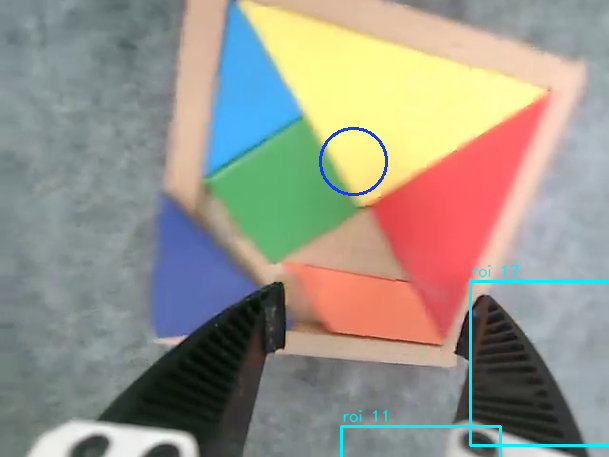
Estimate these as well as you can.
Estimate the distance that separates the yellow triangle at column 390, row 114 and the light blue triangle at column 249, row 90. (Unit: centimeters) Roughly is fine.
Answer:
About 4 centimeters, straight-line.
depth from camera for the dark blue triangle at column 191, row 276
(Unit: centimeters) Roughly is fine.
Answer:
It's roughly 14 centimeters from the lens.
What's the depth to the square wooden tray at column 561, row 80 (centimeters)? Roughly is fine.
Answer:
Its depth is about 14 centimeters.
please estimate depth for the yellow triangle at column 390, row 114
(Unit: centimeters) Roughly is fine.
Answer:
The depth is 13 centimeters.
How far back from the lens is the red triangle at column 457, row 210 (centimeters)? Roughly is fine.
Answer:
About 15 centimeters from the camera.
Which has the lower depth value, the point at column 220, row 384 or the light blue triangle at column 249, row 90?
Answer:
The point at column 220, row 384 is closest.
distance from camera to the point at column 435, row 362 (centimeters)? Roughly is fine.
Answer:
Depth: 18 centimeters.
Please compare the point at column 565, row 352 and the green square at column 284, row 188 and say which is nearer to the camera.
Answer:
The green square at column 284, row 188 is closer.
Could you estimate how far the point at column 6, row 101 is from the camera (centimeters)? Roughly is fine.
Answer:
12 centimeters from the camera.
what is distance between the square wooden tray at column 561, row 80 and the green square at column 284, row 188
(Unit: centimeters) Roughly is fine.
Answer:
Approximately 10 centimeters.
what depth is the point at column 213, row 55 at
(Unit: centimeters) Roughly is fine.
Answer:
It's about 12 centimeters away.
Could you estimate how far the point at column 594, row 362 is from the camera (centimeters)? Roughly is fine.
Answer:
21 centimeters or so.
